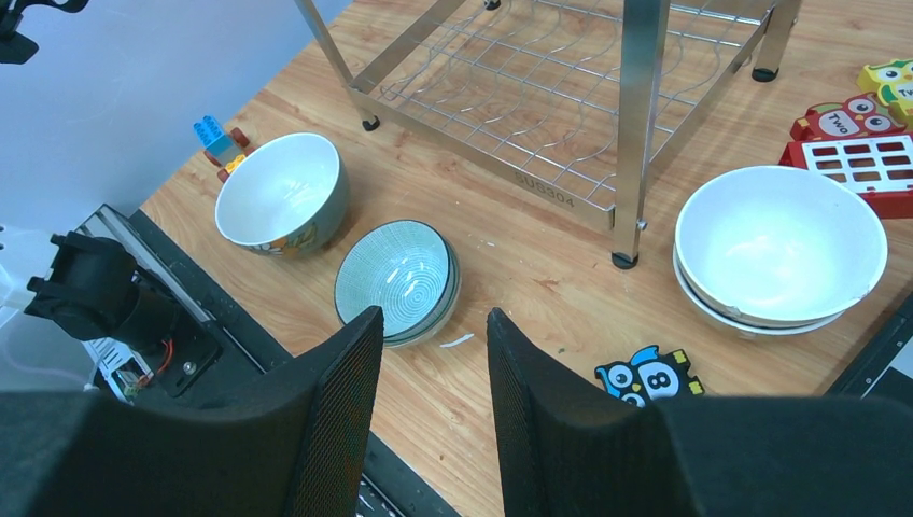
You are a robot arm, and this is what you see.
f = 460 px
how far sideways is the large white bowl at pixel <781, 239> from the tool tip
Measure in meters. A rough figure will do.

0.25m right, roughly.

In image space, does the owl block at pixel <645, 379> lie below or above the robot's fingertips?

The owl block at pixel <645, 379> appears below the robot's fingertips in the picture.

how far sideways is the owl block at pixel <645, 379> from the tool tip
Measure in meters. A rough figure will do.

0.15m right, roughly.

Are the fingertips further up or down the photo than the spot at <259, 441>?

The fingertips are further up in the photo.

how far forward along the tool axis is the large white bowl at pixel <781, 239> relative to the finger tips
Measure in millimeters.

147mm along the approach axis.

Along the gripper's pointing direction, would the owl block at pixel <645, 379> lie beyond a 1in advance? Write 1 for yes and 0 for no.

1

